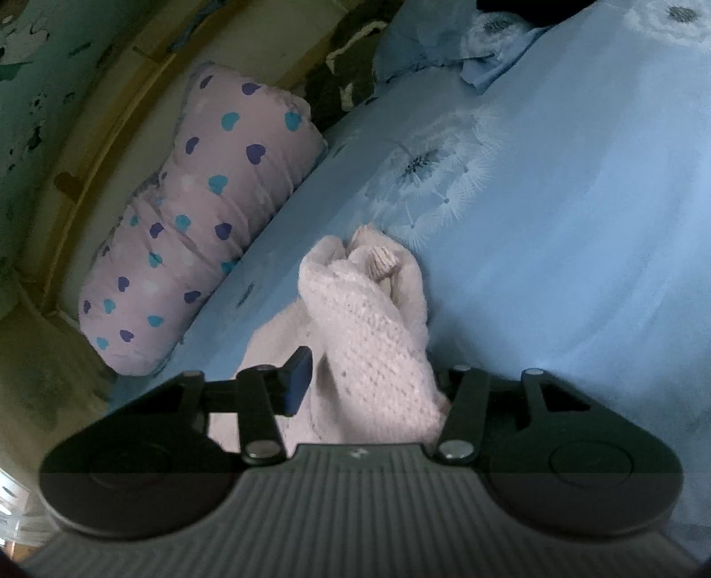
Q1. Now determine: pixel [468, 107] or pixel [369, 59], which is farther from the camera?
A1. Pixel [369, 59].

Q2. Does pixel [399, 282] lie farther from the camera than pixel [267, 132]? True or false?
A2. False.

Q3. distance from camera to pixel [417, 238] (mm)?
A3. 220 mm.

